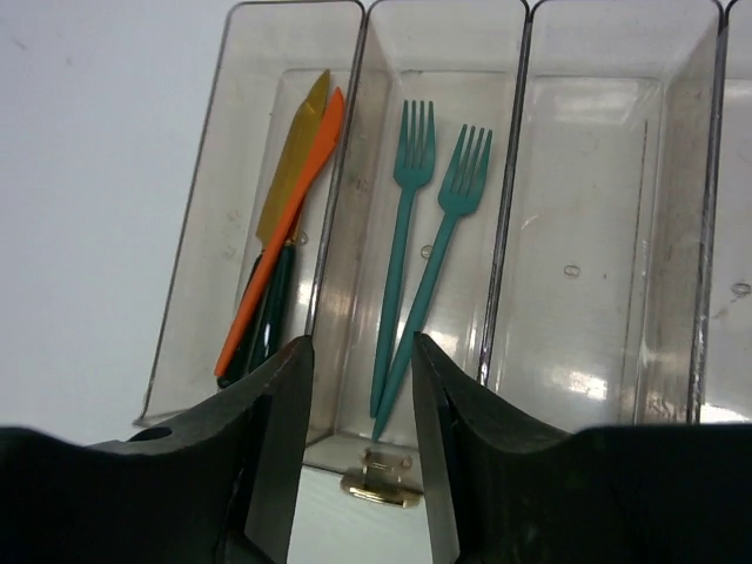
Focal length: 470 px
Operator: What distance is the orange stick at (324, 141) from the robot's fingertips?
(a) 17.4 cm (b) 32.4 cm
Robot: (a)
Operator: How much more forward travel do the fingers need to be level with the knife at (260, 343)?
(a) 10.6 cm (b) 6.4 cm
Robot: (b)
Operator: To grab the knife at (260, 343), do I steer left or right?
(a) right (b) left
Robot: (b)
